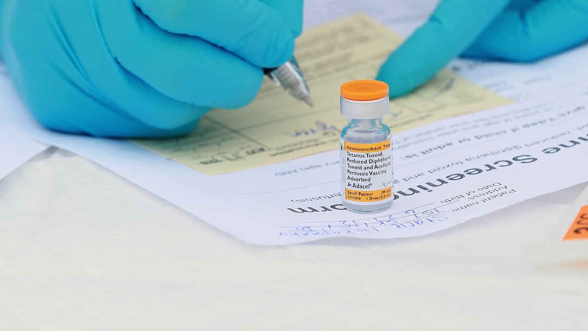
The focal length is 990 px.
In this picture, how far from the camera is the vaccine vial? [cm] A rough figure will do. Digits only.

28

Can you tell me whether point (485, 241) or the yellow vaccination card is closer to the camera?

point (485, 241)

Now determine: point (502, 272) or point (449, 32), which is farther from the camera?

point (449, 32)

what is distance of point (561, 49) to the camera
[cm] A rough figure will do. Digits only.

40

